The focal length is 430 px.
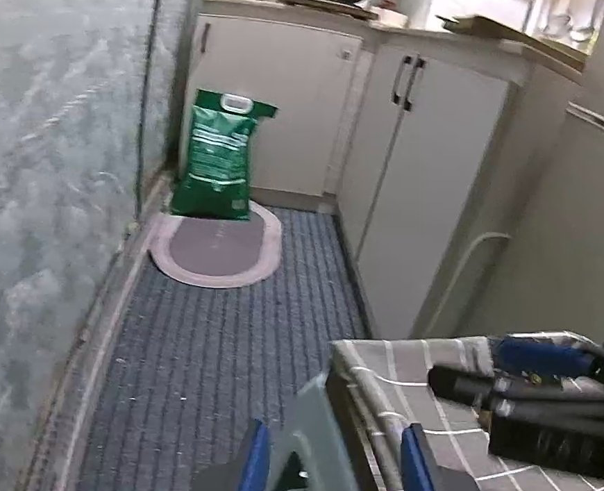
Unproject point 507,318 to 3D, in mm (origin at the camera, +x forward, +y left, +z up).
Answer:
(584, -310, -101)

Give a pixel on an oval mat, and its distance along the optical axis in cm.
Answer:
(216, 248), 126.6 cm

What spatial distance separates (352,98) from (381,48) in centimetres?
20.7

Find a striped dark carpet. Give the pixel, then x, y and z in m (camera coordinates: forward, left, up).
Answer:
(213,366), at (0.862, 0.190, -0.249)

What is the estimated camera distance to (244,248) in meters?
1.291

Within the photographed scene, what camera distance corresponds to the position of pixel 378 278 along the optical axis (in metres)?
1.002

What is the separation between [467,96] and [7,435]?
2.805 feet

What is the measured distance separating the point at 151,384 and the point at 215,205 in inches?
28.76

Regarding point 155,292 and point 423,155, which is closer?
point 423,155

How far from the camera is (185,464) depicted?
2.121 feet

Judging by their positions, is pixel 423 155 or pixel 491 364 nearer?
pixel 491 364

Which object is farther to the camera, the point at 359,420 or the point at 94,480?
the point at 94,480

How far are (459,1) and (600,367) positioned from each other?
1432mm

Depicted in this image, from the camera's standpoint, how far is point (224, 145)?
1.355m

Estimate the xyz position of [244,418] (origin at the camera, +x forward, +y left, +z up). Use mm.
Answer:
(759, 113, -324)

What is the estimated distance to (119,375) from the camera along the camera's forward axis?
788 millimetres

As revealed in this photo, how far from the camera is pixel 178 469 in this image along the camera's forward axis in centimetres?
63.4

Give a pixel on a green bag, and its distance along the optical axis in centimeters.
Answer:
(222, 157), 135.7 centimeters

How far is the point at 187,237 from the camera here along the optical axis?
1.280 metres

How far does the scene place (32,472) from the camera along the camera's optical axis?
443 mm
